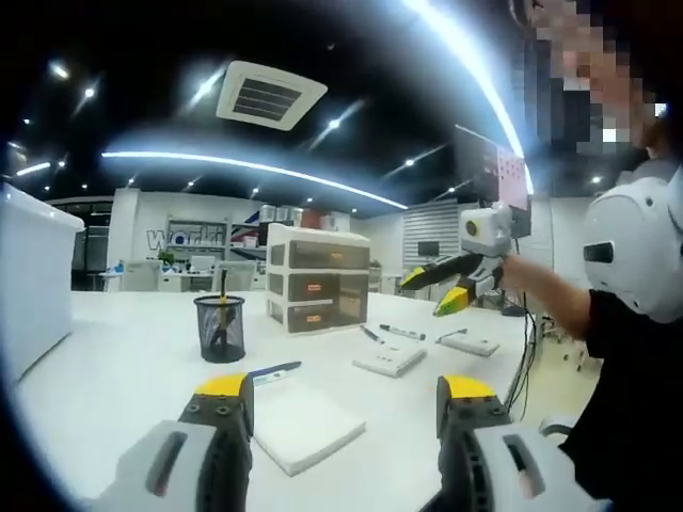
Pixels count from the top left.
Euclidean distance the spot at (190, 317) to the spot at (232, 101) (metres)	2.186
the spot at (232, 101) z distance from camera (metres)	1.542
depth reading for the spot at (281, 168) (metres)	3.667
